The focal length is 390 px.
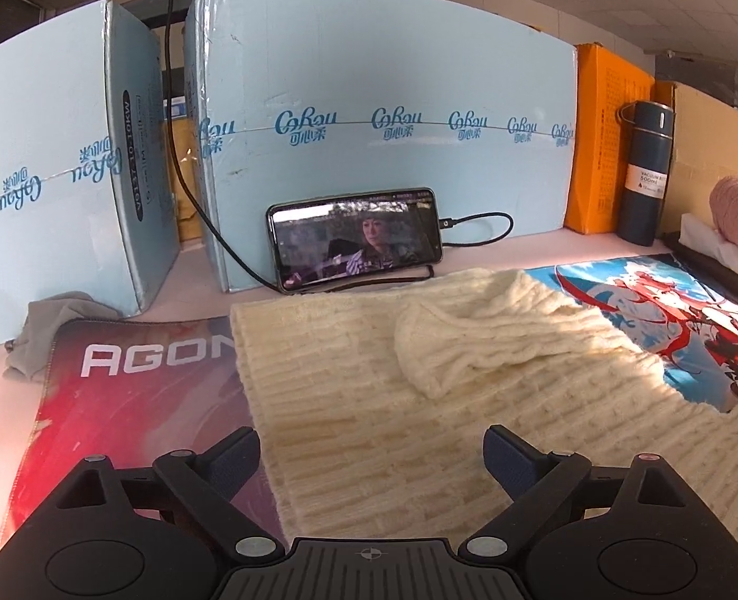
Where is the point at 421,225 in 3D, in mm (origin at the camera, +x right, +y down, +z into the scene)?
(47, -68, 354)

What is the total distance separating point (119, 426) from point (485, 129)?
0.405 metres

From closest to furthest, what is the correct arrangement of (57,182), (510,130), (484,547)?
(484,547), (57,182), (510,130)

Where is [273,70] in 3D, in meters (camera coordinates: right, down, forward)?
(-0.072, -0.177, 0.261)

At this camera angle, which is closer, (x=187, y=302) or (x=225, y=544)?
(x=225, y=544)

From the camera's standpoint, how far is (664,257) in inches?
16.95

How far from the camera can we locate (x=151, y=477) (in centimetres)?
7.8

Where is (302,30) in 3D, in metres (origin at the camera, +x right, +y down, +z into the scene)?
(-0.052, -0.213, 0.256)

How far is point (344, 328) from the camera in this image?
0.221 meters

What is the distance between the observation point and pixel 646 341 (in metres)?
0.241

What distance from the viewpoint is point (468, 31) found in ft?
1.042

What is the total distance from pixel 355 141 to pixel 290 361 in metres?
0.204

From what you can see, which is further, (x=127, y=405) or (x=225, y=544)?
(x=127, y=405)

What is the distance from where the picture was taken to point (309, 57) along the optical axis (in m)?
0.268

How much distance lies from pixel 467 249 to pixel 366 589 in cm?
38.9

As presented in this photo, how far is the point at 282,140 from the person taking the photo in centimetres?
28.7

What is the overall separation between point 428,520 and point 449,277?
0.196m

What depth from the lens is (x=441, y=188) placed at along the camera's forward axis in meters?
0.374

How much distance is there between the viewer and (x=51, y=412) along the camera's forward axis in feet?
0.574

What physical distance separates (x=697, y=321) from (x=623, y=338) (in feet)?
0.514

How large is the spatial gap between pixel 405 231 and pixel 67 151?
0.294 meters

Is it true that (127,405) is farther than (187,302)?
No

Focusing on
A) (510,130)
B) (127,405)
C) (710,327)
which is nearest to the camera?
(127,405)
